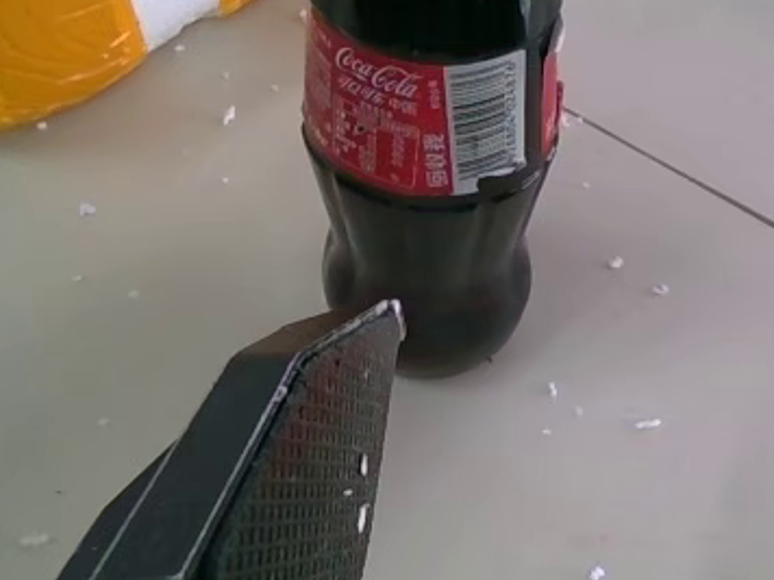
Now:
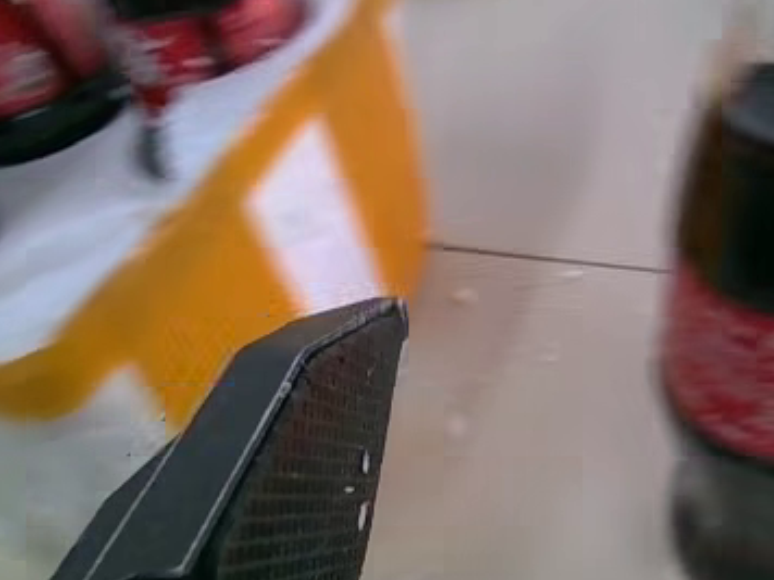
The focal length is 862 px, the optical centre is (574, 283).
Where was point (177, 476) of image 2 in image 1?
on the gripper
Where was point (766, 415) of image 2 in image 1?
[354, 131]
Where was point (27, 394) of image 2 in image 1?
out of view
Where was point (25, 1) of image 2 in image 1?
out of view
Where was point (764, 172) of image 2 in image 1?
out of view
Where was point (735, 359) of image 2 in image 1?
[337, 71]
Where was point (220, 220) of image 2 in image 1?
out of view
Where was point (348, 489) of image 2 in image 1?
on the gripper
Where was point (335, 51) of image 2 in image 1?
out of view
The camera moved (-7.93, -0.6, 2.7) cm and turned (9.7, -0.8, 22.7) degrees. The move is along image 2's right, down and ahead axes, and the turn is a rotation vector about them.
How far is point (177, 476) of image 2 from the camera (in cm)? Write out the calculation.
In image 1: it moves with the camera, so can't triangulate
Depth ≈ 6.3 cm
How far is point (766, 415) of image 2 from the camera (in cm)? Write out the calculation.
In image 1: (354, 131)
Lens distortion: small
Corrected for the turn = (354, 131) rotated by (-9.7, 0.8, -22.7) degrees = (355, 368)
Shift in x = 355 − 766 = -411 px
Pixels from centre = 355 − 574 = -219 px
Depth = (focal length × move right − pixels from centre × move ahead) ÷ shift = (862 × (-7.93) − (-219) × 2.7) ÷ (-411) = (-6835.66 − (-591.3)) ÷ (-411) = -6244.36 ÷ (-411) = 15.2 cm
